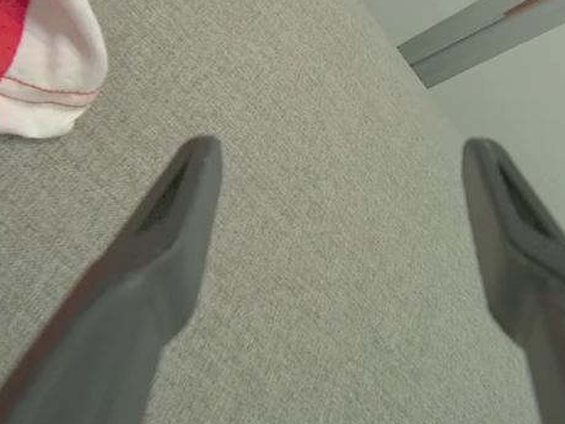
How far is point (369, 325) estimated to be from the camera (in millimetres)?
272

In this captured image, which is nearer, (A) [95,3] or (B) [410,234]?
(A) [95,3]

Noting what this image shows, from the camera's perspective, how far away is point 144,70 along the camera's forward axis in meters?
0.220

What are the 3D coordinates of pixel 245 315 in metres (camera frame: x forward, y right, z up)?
(0.221, -0.013, -0.036)

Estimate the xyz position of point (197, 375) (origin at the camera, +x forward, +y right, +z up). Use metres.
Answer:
(0.200, -0.026, -0.051)

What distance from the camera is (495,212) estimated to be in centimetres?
8.6

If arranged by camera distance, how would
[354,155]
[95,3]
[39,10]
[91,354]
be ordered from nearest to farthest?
[91,354] → [39,10] → [95,3] → [354,155]

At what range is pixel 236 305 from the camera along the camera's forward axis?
220 mm

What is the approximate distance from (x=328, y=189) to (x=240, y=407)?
0.110m

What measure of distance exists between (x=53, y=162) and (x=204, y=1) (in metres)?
0.113

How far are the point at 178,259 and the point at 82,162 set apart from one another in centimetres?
11.9

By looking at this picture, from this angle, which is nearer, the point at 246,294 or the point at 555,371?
the point at 555,371

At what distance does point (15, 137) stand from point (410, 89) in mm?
293

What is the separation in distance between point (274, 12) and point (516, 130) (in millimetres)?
568

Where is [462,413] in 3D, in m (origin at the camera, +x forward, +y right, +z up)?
(0.305, 0.089, -0.098)

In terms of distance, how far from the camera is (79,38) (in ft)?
0.557

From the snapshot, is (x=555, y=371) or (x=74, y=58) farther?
(x=74, y=58)

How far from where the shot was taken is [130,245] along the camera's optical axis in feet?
0.277

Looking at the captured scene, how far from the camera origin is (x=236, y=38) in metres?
0.267

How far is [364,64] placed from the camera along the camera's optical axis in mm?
363

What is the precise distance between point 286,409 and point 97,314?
16.0cm

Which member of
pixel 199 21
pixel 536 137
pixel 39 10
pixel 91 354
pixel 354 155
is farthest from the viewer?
pixel 536 137

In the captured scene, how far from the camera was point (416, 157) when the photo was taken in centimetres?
36.9
